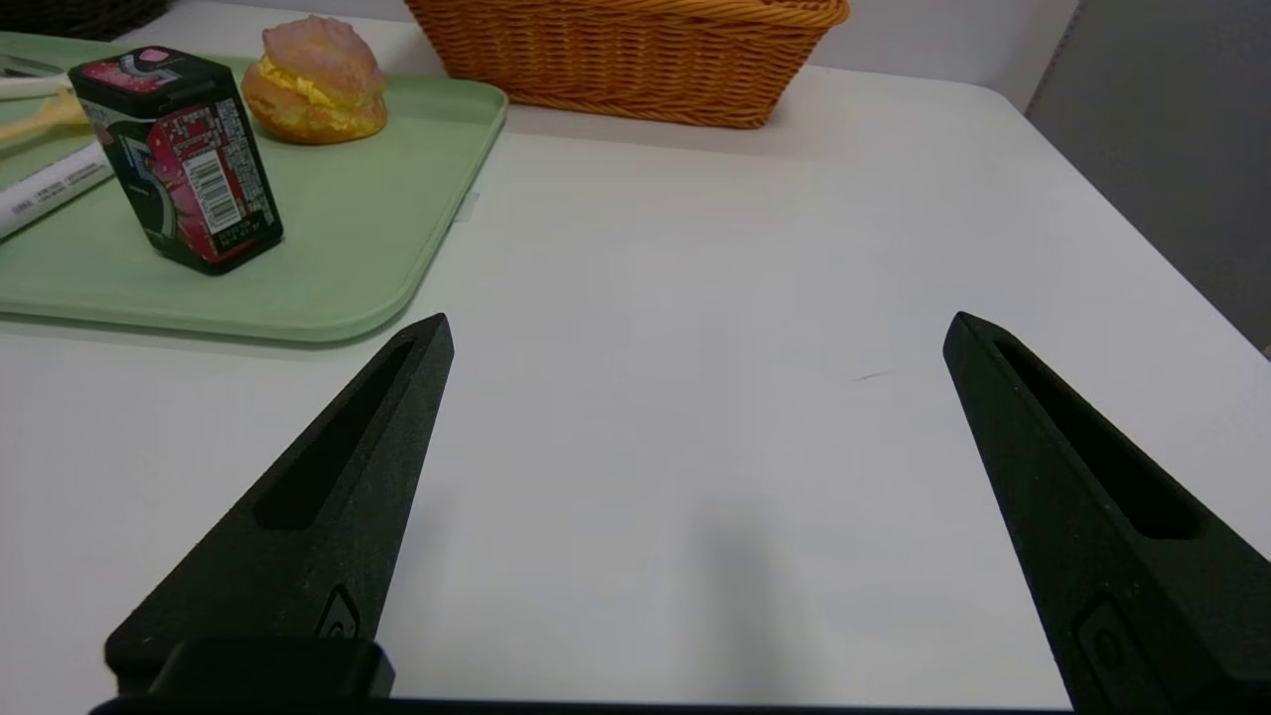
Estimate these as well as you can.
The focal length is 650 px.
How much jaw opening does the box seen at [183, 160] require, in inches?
2.3in
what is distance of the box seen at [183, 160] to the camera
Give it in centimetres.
24.2cm
